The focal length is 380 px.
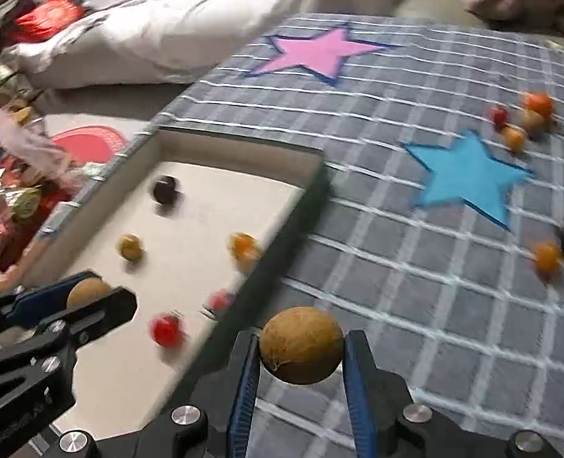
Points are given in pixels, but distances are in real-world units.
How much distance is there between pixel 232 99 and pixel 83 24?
1.92 m

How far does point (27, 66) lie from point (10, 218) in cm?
209.8

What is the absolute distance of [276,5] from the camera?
3.292 ft

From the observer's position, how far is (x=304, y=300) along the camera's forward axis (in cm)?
25.5

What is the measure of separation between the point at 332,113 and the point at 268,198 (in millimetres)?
141

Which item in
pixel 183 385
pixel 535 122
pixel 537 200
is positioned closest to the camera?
pixel 183 385

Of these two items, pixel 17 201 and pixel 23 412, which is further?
pixel 17 201

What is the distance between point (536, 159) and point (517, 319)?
178 millimetres

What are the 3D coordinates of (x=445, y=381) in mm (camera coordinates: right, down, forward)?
(98, 91, 199)

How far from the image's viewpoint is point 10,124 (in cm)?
63.7

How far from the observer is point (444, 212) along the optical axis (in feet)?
0.93

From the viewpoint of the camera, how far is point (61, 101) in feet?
7.41

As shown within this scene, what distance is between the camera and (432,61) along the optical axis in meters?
0.45

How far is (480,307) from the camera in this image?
22.4 centimetres

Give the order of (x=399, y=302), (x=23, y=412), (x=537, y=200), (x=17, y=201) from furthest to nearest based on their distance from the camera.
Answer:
1. (x=17, y=201)
2. (x=537, y=200)
3. (x=399, y=302)
4. (x=23, y=412)

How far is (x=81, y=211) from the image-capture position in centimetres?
33.6

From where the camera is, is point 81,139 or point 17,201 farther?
point 81,139

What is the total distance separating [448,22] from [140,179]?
0.73m

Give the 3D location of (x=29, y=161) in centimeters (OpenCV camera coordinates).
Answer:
(-51.6, -14.4, 63.7)

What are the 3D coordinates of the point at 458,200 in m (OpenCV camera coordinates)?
(0.144, -0.025, 0.286)

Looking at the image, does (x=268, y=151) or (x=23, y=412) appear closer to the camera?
(x=23, y=412)

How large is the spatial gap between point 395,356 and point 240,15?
1189mm

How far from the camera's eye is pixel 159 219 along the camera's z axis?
33.9 centimetres
